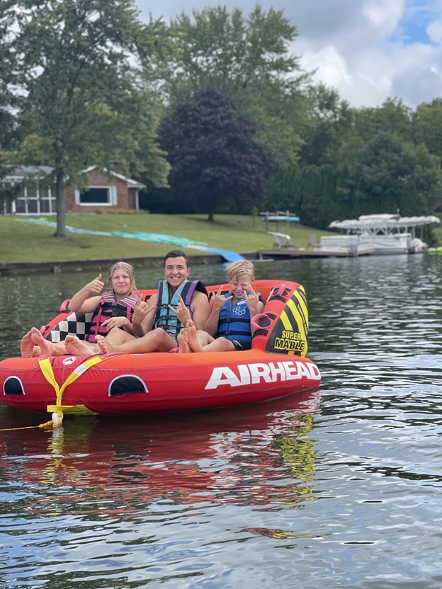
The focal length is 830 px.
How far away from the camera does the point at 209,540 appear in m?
5.46

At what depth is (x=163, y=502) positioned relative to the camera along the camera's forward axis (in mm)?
6227

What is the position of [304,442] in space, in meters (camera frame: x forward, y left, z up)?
(7.91, -0.80, -1.41)

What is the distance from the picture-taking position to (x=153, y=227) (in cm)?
5622

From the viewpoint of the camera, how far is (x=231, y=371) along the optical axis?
938cm

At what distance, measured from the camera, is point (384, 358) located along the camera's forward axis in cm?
1248

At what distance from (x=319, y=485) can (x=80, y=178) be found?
133 ft

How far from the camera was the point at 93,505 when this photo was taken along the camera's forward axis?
6219mm

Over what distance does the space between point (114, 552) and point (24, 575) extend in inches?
23.4

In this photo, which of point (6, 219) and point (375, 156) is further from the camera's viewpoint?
point (375, 156)

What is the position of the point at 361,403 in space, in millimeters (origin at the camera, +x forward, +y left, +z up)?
(9484, -1614, -1256)

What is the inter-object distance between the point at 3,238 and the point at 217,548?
40.0 meters

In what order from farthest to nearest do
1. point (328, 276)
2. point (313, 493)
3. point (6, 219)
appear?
point (6, 219) > point (328, 276) > point (313, 493)

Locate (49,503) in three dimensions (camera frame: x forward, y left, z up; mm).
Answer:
(6281, 1306, -1591)

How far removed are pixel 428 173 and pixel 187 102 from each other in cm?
1956

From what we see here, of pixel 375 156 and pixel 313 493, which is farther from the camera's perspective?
pixel 375 156

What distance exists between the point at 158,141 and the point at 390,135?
18710 millimetres

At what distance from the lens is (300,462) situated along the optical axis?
7172 mm

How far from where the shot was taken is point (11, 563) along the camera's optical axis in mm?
5152

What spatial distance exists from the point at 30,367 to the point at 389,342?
6.88m

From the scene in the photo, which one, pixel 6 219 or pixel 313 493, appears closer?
pixel 313 493

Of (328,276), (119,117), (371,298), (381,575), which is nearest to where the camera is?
(381,575)

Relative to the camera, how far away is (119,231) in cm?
5231
